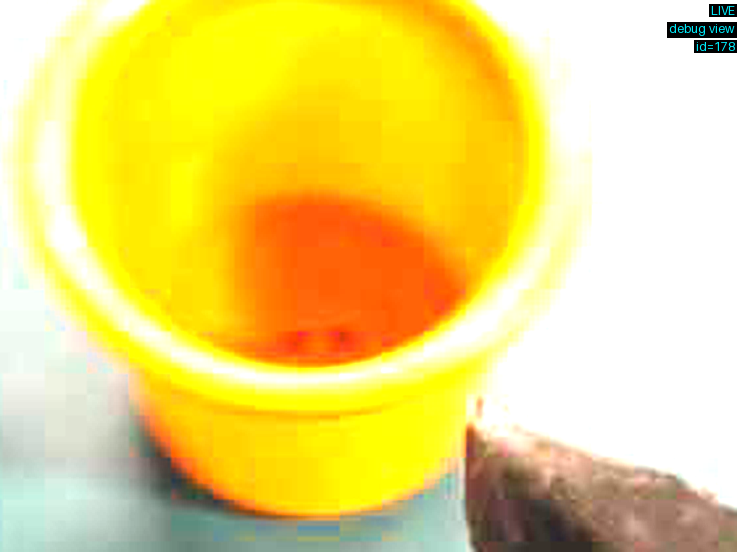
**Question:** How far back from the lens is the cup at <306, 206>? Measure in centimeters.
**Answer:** 20.9

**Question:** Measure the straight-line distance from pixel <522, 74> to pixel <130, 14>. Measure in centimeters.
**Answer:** 4.0

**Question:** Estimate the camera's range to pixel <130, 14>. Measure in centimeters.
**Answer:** 16.9

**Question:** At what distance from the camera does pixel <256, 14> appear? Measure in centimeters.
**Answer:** 17.9

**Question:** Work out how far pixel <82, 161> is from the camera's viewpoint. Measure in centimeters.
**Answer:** 17.1

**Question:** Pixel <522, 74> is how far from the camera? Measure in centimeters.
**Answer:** 17.2

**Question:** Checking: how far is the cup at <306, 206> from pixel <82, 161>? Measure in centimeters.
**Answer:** 4.3

